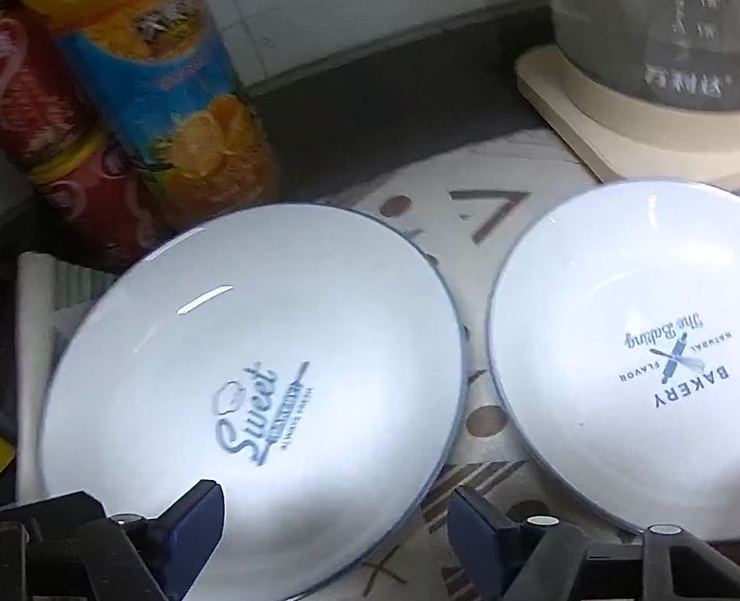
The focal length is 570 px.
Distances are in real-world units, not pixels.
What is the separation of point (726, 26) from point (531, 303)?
163 mm

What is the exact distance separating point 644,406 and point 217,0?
1.061ft

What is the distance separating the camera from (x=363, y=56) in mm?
356

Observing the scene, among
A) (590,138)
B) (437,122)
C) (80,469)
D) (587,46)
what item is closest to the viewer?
(80,469)

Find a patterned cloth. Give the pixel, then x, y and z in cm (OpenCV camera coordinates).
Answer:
(471, 214), at (5.4, -4.6, 29.6)

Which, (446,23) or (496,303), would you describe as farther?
(446,23)

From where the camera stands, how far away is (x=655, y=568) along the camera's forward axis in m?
0.072

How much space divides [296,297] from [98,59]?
15.3cm

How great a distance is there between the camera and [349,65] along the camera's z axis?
0.356 m

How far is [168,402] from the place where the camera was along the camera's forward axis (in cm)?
26.5

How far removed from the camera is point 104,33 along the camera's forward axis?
0.730ft

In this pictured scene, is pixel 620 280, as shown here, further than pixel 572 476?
Yes

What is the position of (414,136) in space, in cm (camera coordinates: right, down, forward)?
(2.8, -10.2, 34.3)

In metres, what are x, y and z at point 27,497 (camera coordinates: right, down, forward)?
(-0.156, 0.087, 0.215)

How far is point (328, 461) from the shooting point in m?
0.232

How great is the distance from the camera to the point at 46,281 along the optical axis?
271 millimetres

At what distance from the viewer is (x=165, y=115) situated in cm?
26.3

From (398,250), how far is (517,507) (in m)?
0.119
